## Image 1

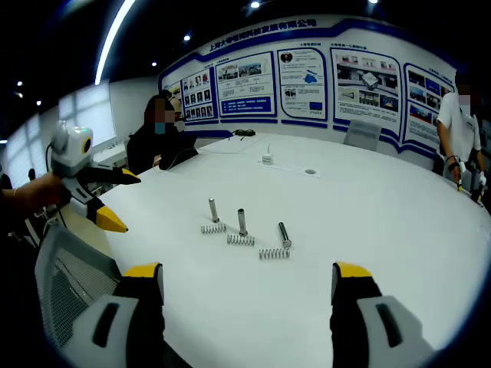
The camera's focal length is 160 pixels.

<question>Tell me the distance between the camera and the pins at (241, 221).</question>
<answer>Measured from the camera, the pins at (241, 221) are 288 millimetres away.</answer>
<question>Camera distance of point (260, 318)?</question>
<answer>The picture puts point (260, 318) at a depth of 161 millimetres.</answer>
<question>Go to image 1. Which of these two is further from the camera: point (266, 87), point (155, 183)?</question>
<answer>Ranking point (266, 87) and point (155, 183) by depth, the farther comes out as point (266, 87).</answer>
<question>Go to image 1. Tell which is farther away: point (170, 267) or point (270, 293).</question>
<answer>Checking point (170, 267) against point (270, 293), the farther from the camera turns out to be point (170, 267).</answer>
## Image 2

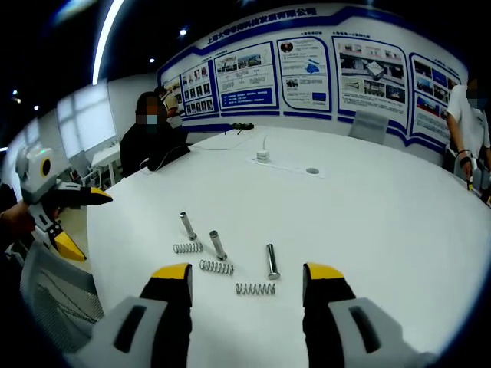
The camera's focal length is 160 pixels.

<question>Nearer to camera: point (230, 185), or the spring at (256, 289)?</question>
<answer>Between point (230, 185) and the spring at (256, 289), the one more in the foreground is the spring at (256, 289).</answer>
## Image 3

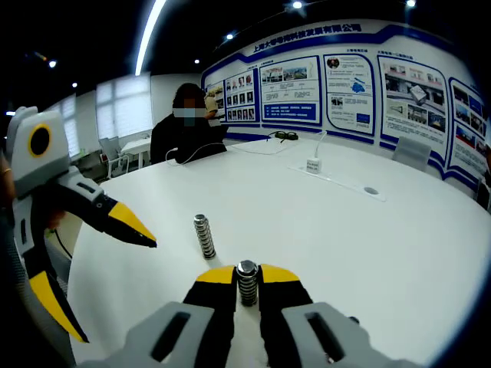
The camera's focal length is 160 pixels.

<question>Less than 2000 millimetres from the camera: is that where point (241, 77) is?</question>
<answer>no</answer>
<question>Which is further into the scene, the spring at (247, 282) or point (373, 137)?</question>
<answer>Looking at the spring at (247, 282) and point (373, 137), the one further back is point (373, 137).</answer>
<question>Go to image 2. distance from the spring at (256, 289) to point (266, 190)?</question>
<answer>Point (266, 190) lies at a distance from the spring at (256, 289) of about 247 millimetres.</answer>
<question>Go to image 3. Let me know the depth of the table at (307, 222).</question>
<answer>From the look of it, the table at (307, 222) is 231 millimetres from the camera.</answer>
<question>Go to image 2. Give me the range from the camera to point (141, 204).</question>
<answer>Point (141, 204) lies at roughly 395 millimetres from the camera.</answer>
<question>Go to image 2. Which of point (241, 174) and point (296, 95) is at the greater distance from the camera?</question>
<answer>As for point (241, 174) and point (296, 95), the farther away is point (296, 95).</answer>
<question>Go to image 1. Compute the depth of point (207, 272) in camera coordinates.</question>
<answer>The distance between the lens and point (207, 272) is 233 millimetres.</answer>
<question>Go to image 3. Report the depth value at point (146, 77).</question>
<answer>The picture puts point (146, 77) at a depth of 2951 millimetres.</answer>
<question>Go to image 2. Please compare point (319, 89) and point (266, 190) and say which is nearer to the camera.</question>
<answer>Checking point (319, 89) against point (266, 190), the one with less depth is point (266, 190).</answer>
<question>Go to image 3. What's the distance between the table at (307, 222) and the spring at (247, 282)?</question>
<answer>The table at (307, 222) and the spring at (247, 282) are 158 millimetres apart.</answer>
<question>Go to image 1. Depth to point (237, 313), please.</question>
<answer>Point (237, 313) appears at a camera distance of 169 millimetres.</answer>
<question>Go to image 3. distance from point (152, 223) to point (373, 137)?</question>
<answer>The distance separating point (152, 223) and point (373, 137) is roughly 2148 millimetres.</answer>
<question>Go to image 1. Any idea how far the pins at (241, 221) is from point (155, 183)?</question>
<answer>From the pins at (241, 221) to point (155, 183) it is 445 millimetres.</answer>
